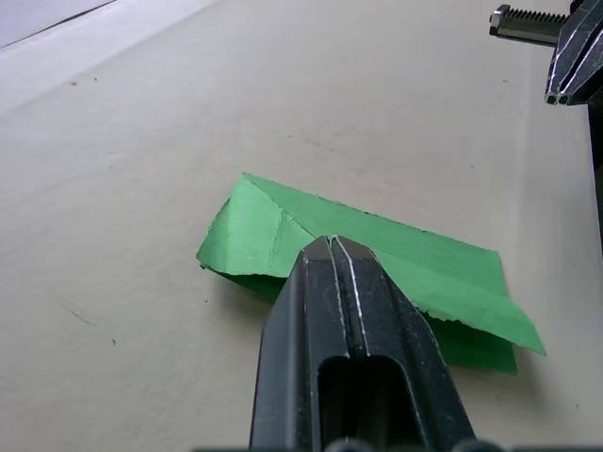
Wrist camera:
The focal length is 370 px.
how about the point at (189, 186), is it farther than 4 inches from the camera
Yes
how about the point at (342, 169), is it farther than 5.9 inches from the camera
Yes
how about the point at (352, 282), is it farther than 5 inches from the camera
No
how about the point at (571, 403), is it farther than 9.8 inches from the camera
No
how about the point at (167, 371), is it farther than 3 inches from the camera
Yes
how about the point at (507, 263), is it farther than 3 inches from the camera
Yes
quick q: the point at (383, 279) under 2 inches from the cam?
No
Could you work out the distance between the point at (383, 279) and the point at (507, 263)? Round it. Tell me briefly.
~5 inches
